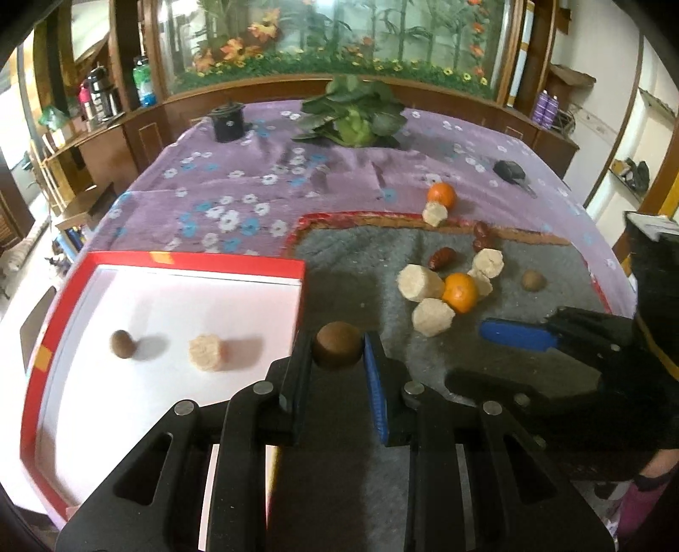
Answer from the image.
Which of the two, the small brown fruit near (122, 343) or the brown round fruit near (338, 345), is further from the camera?
Answer:
the small brown fruit
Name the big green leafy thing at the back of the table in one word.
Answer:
Plant
Which one's nearer, the red box near (302, 293) or the pale chunk near (435, 213)?
Answer:
the red box
How far away from the viewer does the black pot near (228, 123) sit? Use millimeters.
Answer:
approx. 371 millimetres
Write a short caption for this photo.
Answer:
Gripper sorting small items on a table
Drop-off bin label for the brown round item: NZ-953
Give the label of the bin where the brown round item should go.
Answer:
Bin NZ-953
In terms of distance to the camera, which is greater: the tan round fruit near (534, 280) or the dark key fob near (510, 172)?
Answer:
the dark key fob
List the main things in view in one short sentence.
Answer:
A black gripper, a red-edged white tray, a grey mat, small orange and brown fruits, pale chunks, a green plant and a black pot are in view.
